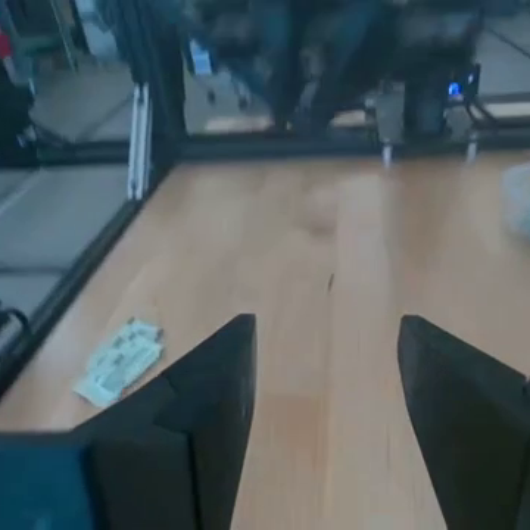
[request] Looking at the image, is the loose sachets near <118, 361> situated on the gripper's left or right? Answer in JSON.
[reply] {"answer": "left"}
[request] What forward distance along the gripper's pointing direction separates the fingertips from the loose sachets near <118, 361>, in millimeters? Answer in JSON.
[reply] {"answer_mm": 214}
